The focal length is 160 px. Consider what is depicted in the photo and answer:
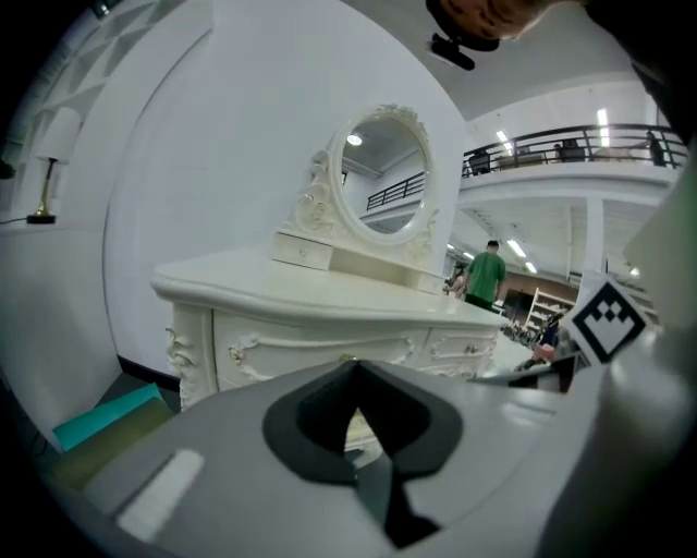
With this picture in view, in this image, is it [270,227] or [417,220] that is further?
[417,220]

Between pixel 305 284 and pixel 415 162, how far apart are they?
87.6 cm

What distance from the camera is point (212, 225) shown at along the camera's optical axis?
17.06 inches

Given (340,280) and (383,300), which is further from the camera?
(340,280)

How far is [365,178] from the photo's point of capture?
677 mm

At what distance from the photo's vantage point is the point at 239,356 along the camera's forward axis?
0.583ft

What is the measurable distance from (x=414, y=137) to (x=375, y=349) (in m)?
0.91

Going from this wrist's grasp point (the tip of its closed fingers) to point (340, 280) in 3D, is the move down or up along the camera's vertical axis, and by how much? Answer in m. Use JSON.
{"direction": "up", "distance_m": 0.051}

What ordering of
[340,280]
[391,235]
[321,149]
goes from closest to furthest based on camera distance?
[340,280]
[321,149]
[391,235]

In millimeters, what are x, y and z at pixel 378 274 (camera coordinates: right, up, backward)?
(94, 21, -598)

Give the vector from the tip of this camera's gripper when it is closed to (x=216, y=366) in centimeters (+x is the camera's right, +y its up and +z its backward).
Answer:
(-21.4, -7.8, -7.7)

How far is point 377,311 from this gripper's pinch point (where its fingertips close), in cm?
12.8

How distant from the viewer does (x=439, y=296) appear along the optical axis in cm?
60.9

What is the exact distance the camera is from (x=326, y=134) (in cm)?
48.5

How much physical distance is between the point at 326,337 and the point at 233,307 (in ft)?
0.40

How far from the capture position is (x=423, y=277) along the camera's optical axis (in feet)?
2.04

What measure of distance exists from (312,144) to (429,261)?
696mm

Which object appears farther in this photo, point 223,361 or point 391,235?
point 391,235

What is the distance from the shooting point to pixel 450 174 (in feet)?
2.42

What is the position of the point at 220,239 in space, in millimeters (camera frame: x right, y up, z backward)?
(-443, 135, -452)

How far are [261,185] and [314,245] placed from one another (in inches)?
11.62

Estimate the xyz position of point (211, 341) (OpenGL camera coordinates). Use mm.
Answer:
(-197, -87, -179)

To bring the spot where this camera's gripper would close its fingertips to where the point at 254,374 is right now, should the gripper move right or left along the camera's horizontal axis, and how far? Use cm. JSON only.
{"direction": "left", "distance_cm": 14.2}

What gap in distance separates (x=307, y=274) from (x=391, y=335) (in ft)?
0.73

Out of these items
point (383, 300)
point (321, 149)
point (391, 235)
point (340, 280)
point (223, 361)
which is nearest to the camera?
point (223, 361)

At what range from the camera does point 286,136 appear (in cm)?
44.4

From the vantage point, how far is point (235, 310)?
0.16 m
